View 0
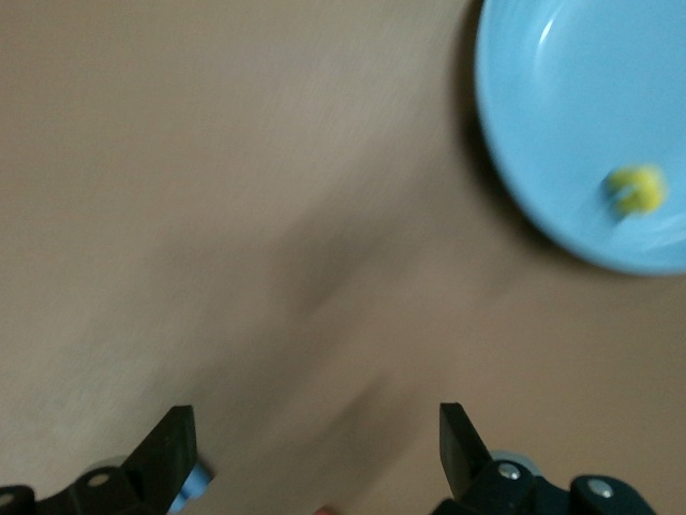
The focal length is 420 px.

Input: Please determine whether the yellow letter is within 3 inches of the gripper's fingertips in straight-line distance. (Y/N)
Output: N.
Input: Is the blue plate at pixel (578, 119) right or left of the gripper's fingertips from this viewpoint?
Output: Right.
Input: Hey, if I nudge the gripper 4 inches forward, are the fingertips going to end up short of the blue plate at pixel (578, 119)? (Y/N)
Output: N.
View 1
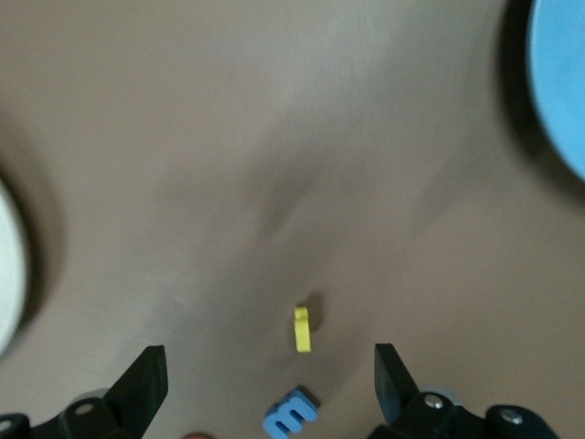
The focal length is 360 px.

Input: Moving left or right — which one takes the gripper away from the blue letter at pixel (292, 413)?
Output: Left.
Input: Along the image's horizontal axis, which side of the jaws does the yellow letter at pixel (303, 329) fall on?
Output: Right.
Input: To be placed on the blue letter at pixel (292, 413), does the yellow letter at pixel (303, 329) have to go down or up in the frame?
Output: Down.
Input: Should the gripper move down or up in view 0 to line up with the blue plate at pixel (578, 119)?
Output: Up.
